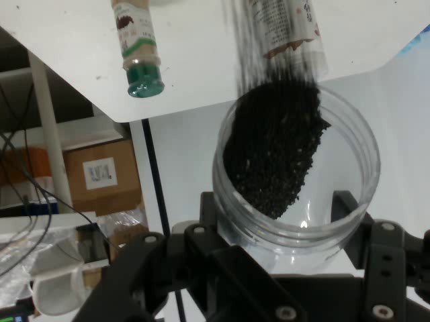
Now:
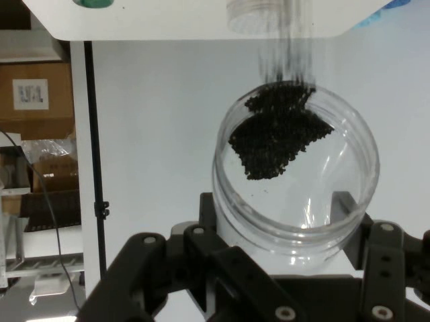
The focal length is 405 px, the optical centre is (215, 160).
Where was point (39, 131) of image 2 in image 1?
[111, 206]
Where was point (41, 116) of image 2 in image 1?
[112, 191]
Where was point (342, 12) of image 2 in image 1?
[380, 46]
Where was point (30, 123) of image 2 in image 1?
[102, 199]
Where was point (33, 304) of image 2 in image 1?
out of view
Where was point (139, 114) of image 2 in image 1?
[199, 175]
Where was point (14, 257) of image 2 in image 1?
out of view
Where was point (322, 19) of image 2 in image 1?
[361, 56]
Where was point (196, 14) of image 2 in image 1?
[238, 77]
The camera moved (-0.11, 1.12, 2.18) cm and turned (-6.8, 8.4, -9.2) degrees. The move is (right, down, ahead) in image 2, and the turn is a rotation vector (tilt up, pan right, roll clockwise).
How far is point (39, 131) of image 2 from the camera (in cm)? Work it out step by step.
In image 1: (111, 206)
Lens distortion: small
With the camera's turn undone = (111, 206) rotated by (6.8, -8.4, 9.2) degrees = (43, 136)
Parallax in y = 136 - 131 = 5 px, too small to triangulate
Estimated depth ≈ 127.7 cm
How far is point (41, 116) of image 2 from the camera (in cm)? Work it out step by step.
In image 1: (112, 191)
Lens distortion: small
With the camera's turn undone = (112, 191) rotated by (6.8, -8.4, 9.2) degrees = (46, 121)
Parallax in x = 46 - 41 = 5 px, too small to triangulate
Estimated depth ≈ 124.6 cm
